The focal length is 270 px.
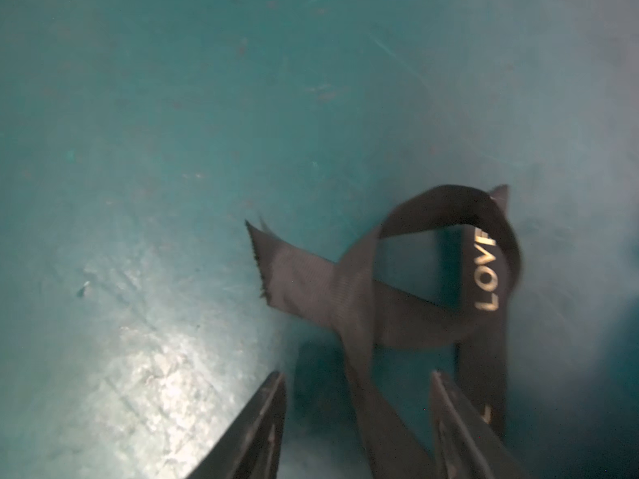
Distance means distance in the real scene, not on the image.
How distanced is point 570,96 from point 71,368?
276mm

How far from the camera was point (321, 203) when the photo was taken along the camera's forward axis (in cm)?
12.6

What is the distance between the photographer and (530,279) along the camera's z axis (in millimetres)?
130

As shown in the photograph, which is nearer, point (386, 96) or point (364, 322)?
point (364, 322)

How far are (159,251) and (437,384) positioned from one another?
11.3 centimetres

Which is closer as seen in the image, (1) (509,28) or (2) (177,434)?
(2) (177,434)

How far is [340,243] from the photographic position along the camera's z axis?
0.124 m

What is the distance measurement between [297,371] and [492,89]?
6.80 inches

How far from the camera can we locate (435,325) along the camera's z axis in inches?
4.71

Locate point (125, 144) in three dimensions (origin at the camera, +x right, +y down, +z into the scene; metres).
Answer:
(-0.079, -0.037, 0.123)

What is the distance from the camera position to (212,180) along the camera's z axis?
0.124 m

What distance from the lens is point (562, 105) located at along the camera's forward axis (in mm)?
148

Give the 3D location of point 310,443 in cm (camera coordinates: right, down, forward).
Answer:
(-0.3, 7.6, 11.2)

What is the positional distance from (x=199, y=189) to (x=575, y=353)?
0.197 meters

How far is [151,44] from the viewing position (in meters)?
0.130

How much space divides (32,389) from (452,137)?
198 millimetres

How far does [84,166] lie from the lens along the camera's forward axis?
0.393 ft

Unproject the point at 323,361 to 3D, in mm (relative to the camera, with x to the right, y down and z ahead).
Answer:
(2, 48, 117)

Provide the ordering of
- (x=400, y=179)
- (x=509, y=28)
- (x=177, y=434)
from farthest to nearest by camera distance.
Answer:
(x=509, y=28) → (x=400, y=179) → (x=177, y=434)

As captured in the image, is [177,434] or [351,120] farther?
[351,120]

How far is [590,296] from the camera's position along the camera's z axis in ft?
0.433

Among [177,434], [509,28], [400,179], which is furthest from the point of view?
[509,28]

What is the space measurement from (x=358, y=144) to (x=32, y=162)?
0.130 m
